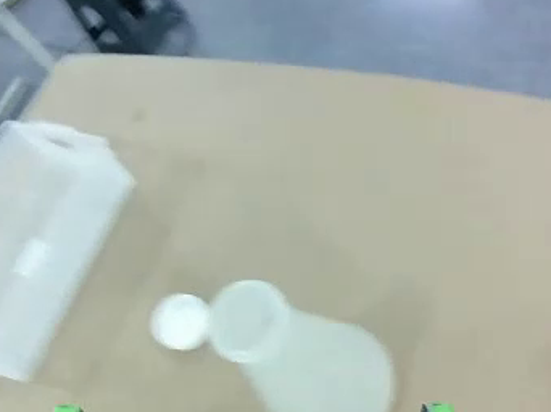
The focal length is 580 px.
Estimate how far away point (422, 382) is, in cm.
42.6
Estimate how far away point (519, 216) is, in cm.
44.7
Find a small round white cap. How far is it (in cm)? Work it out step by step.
Location: (179, 321)
Edges: (180, 293), (180, 350)
Size in pixels = 350 - 293 = 57 px
Real size ≈ 5.5 cm
Distance = focal length × real size / size in pixels = 580 × 5.5 / 57 = 56.0 cm
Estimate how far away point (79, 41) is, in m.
2.762
